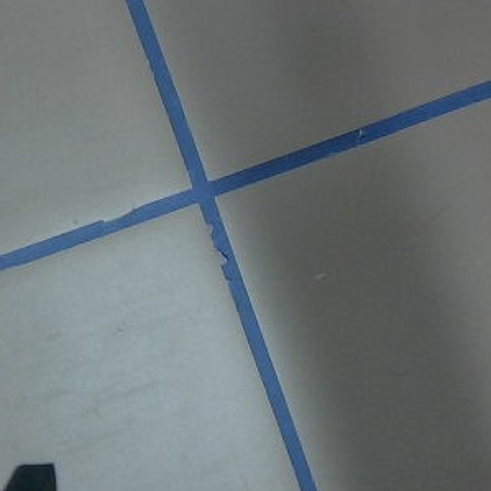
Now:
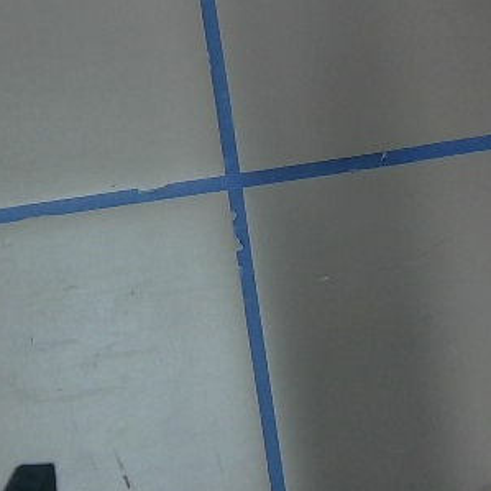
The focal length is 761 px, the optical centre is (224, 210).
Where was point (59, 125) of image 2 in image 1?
[3, 168]
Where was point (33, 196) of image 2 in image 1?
out of view
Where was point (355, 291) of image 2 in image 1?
[356, 283]
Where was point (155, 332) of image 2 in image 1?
[152, 366]
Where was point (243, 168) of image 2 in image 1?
[211, 176]
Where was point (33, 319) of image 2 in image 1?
[21, 376]
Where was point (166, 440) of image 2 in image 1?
[187, 474]
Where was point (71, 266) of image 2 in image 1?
[49, 315]
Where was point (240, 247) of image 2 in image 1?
[224, 260]
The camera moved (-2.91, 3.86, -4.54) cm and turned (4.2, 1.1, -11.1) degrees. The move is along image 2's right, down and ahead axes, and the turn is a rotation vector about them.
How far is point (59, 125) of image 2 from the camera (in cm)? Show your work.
Same point in image 1: (3, 168)
Lens distortion: small
With the camera's turn undone = (3, 168) rotated by (-4.2, -1.1, 11.1) degrees = (-5, 180)
Disparity in x = -5 - 59 = -64 px
Pixels from centre = -5 - 224 = -229 px
Depth = (focal length · move right - pixels from centre · move ahead) / disparity = (761 · (-2.91) - (-229) · (-4.54)) / (-64) = (-2214.51 - 1039.66) / (-64) = -3254.17 / (-64) = 50.8 cm
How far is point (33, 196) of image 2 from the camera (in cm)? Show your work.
Same point in image 1: out of view, so can't triangulate
Depth ≈ 51.1 cm
